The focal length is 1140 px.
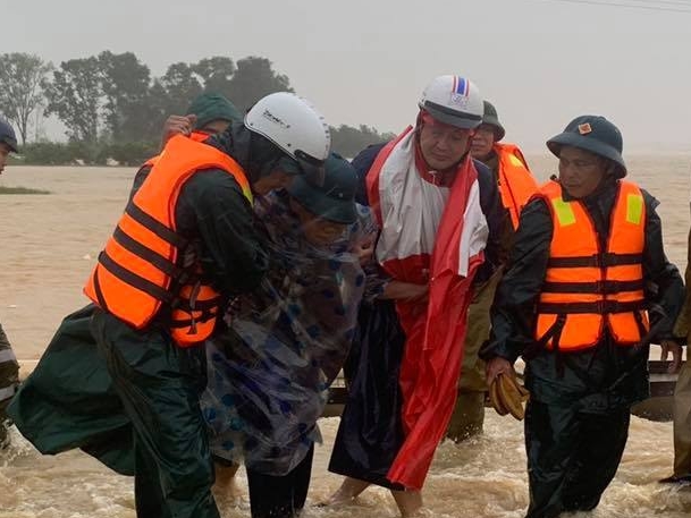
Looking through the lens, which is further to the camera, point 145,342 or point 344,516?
point 344,516

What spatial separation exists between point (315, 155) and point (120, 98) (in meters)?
59.4

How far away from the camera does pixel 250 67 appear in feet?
176

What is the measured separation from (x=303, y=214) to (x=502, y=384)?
115cm

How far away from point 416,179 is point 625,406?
127 cm

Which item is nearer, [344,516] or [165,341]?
[165,341]

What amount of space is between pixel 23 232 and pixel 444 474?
48.7 ft

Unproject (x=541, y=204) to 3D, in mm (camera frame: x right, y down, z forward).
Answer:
(777, -214, 4507)

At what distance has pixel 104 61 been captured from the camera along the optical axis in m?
61.5

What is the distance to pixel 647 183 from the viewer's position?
37.7 m

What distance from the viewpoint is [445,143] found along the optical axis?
4631 millimetres

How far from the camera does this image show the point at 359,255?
15.1ft

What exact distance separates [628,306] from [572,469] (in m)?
0.74

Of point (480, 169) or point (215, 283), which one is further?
point (480, 169)

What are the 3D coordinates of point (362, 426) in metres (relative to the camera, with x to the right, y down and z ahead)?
(0.07, 0.72, 4.88)

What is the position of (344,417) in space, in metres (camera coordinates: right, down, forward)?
(0.00, 0.69, 4.95)

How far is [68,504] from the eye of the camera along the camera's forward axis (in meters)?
5.46

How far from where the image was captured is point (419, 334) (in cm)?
483

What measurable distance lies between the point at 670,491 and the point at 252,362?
228 centimetres

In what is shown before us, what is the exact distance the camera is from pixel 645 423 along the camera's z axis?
7291mm

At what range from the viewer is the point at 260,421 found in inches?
173
